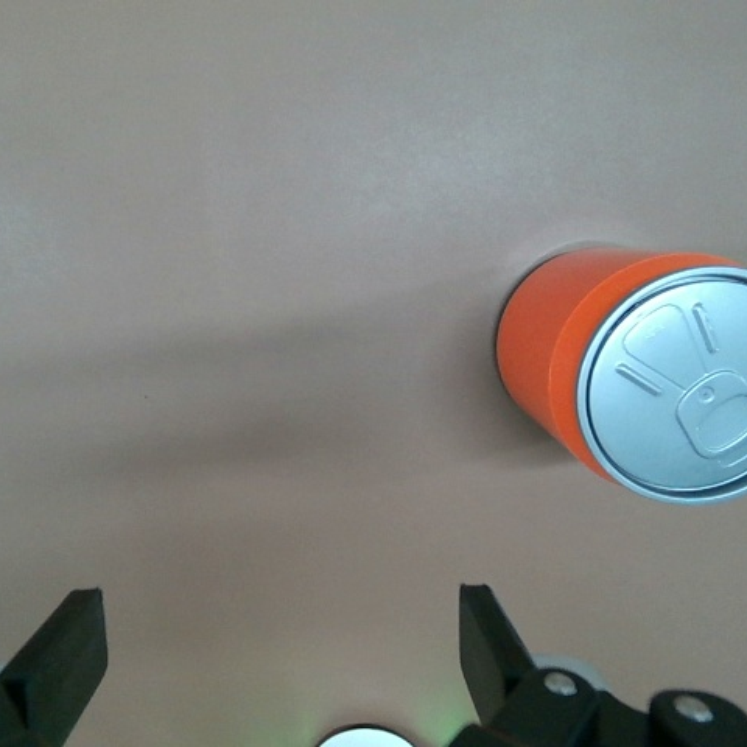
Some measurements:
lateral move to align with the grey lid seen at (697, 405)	0.26 meters right.
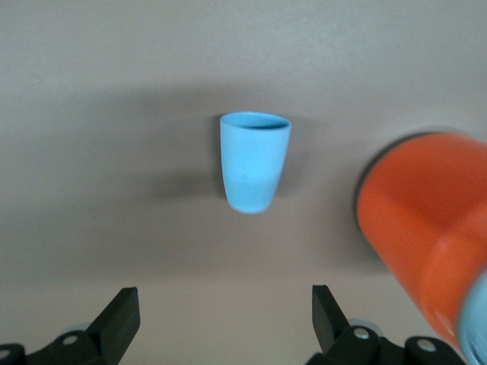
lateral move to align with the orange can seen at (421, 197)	0.18 meters right.
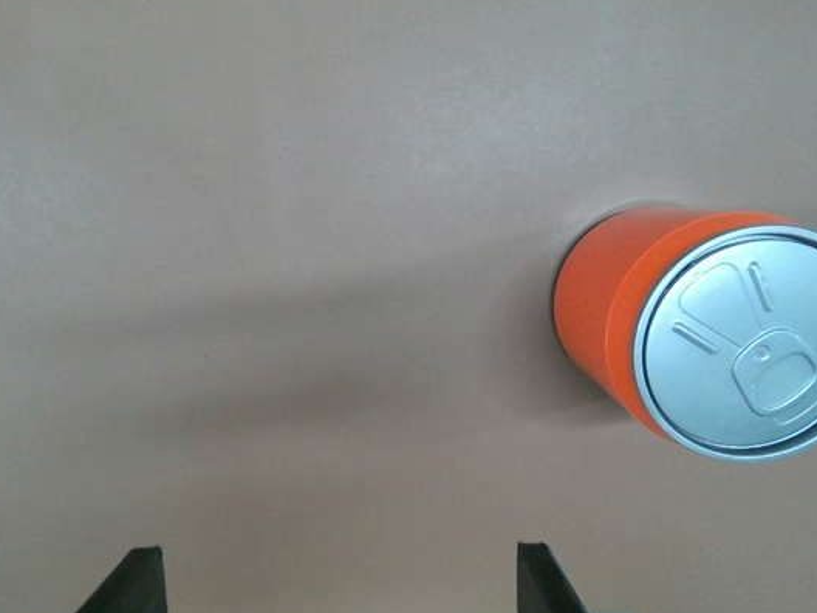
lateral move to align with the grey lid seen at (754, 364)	0.26 meters right.
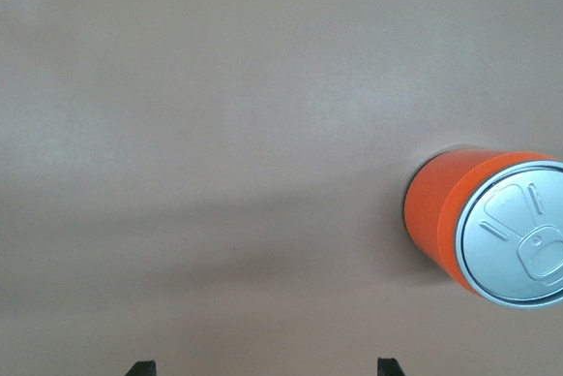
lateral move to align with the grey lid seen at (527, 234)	0.26 meters right.
